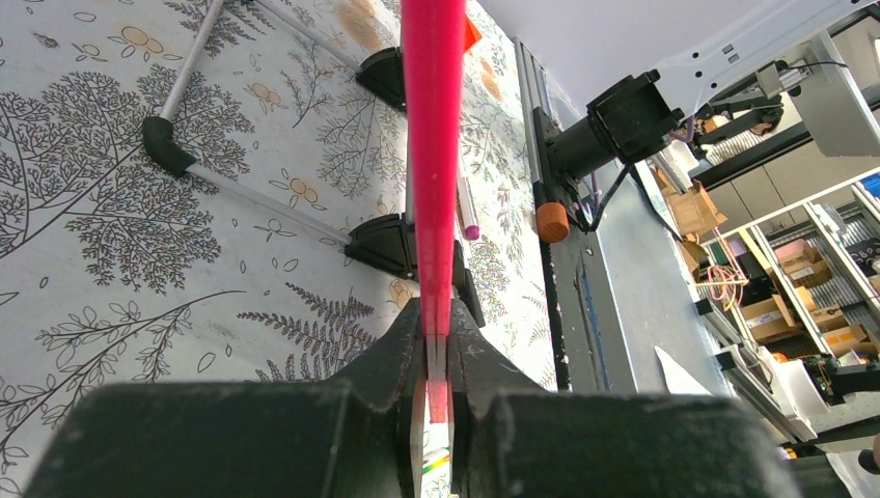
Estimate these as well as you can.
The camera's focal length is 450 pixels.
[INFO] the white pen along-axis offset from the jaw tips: 17 cm
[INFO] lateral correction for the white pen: 2 cm to the right
